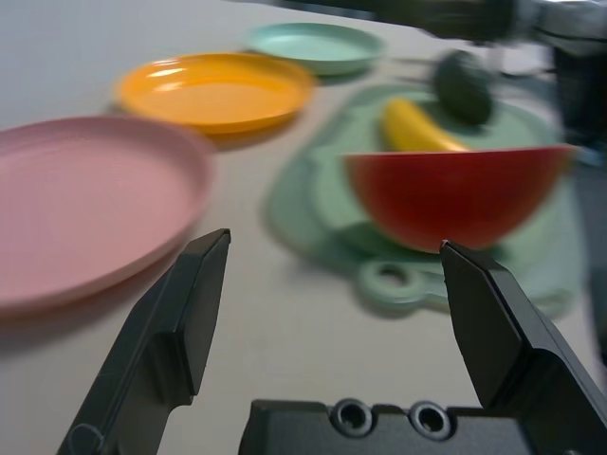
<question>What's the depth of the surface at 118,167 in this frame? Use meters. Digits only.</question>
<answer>0.292</answer>
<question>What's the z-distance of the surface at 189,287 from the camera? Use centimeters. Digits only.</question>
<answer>9.1</answer>
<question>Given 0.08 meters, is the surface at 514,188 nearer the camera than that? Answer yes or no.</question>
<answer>no</answer>
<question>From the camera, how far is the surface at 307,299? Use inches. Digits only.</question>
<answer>8.3</answer>
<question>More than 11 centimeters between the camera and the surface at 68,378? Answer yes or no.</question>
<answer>yes</answer>
